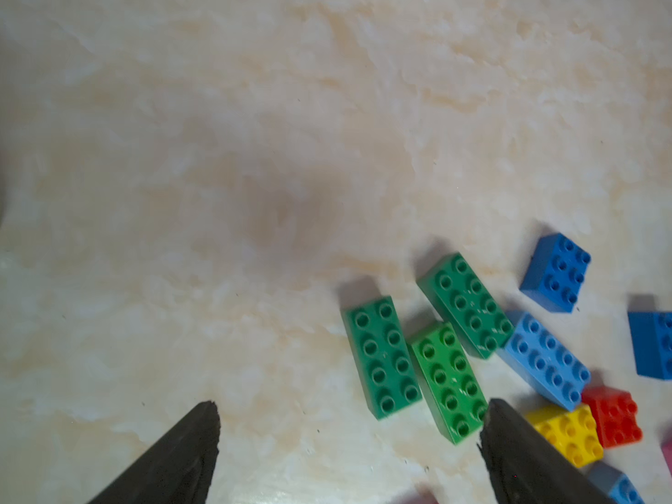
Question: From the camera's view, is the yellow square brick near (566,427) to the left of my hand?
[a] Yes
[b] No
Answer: [b] No

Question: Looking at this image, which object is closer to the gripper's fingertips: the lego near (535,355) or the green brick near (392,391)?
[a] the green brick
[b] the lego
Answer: [a] the green brick

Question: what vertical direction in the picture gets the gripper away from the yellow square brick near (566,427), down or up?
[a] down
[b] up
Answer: [b] up

